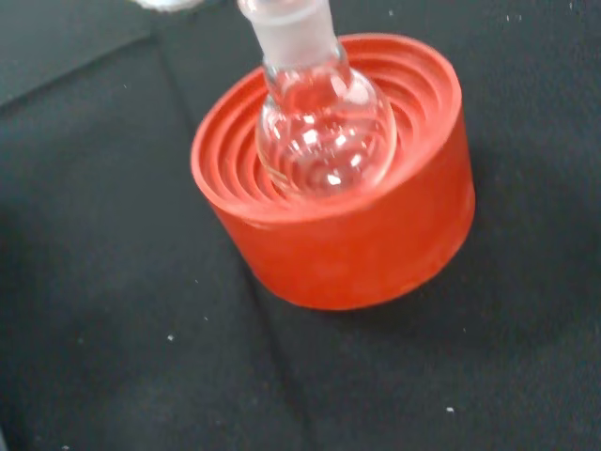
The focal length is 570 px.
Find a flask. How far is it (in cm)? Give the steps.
Position in the image: (326, 129)
Opposite edges: (265, 101), (376, 86)
Apparent size = sqrt((376 - 265)**2 + (101 - 86)**2) = 112 px
Real size ~ 3.7 cm
Depth = focal length * real size / apparent size = 570 * 3.7 / 112 = 18.8 cm
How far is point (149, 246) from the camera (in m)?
0.253
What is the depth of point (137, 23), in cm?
41.4
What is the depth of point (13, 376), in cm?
22.7
